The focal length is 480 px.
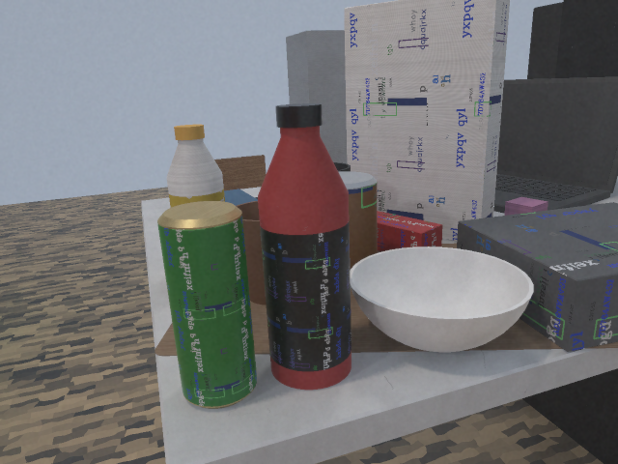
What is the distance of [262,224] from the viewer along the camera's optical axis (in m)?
0.318

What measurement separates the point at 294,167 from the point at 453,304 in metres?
0.223

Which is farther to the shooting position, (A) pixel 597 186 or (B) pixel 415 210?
(A) pixel 597 186

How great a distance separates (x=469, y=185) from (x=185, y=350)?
41.7cm

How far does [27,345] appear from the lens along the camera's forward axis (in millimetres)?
1915

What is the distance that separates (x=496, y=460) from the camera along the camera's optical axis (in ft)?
4.083

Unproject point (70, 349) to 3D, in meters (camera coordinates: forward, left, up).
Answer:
(1.872, 0.936, -0.461)

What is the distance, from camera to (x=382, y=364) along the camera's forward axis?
0.364 m

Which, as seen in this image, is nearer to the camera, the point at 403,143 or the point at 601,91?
the point at 403,143

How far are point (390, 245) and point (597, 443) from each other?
1.056 meters

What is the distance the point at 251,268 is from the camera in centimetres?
45.4

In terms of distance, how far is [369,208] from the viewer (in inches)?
18.91

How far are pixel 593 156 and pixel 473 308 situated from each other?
552mm

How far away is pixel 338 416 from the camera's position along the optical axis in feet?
1.021

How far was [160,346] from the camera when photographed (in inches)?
15.83

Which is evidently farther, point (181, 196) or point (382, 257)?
point (181, 196)

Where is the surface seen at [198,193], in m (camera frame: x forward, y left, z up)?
(0.486, 0.113, 0.039)
